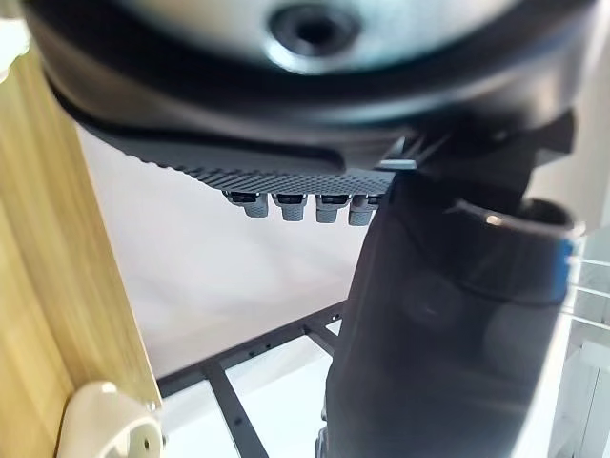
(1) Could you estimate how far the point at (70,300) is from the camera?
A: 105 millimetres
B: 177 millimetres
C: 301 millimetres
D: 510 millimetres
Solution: C
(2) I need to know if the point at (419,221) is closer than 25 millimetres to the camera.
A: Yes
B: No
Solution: B
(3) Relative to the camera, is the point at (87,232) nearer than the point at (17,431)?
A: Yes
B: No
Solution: B
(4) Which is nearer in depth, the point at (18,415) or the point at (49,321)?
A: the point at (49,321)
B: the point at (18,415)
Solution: B
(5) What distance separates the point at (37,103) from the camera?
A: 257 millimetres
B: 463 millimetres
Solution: A
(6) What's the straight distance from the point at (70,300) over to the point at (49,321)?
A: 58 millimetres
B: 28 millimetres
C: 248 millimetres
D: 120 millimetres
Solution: B
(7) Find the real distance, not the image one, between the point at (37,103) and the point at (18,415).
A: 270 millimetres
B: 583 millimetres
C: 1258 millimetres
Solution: A
